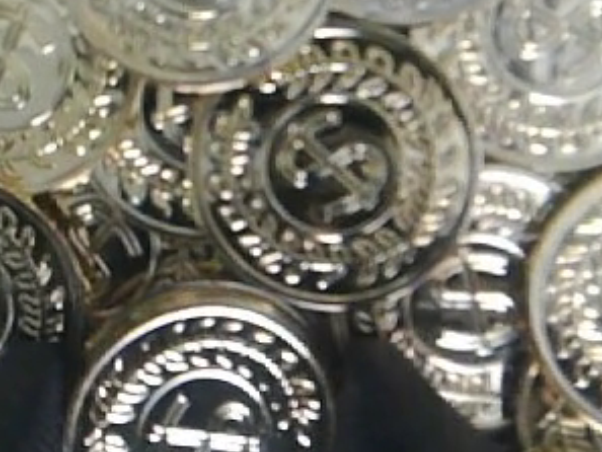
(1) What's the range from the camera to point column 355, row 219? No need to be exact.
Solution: 12 cm
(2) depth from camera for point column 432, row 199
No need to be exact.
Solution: 12 cm
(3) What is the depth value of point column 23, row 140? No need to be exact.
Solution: 12 cm
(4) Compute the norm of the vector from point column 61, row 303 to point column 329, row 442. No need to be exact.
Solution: 4 cm
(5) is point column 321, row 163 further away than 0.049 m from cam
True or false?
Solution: true
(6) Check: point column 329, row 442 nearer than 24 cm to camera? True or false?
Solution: true
